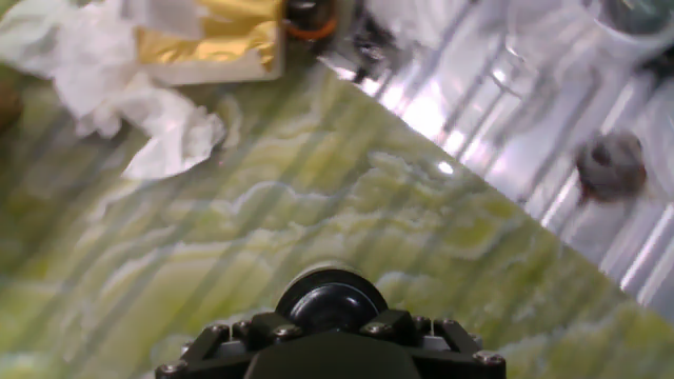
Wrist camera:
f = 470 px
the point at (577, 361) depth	0.38 metres.
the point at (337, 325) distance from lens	0.22 metres.
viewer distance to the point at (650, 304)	0.39 metres.
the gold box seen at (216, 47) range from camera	0.34 metres.
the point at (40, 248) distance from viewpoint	0.35 metres.
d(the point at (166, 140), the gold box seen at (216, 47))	0.08 metres.
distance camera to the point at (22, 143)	0.36 metres.
